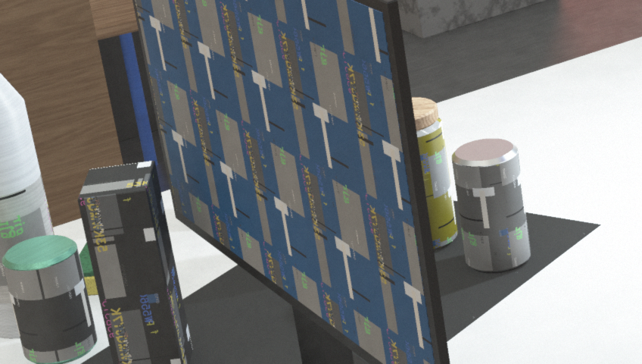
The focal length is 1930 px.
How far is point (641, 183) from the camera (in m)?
2.081
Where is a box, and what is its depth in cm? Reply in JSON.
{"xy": [134, 265], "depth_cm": 176.2}
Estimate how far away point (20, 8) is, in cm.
324.6
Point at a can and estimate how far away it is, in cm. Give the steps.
Pixel: (50, 299)
Opposite edges: (13, 308), (86, 292)
Size in the image = sqrt((86 - 13)^2 + (308 - 292)^2) = 75 px
Real size ≈ 7.2 cm
Depth = focal length * real size / size in the image = 1930 * 7.2 / 75 = 185.3 cm
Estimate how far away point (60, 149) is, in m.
3.348
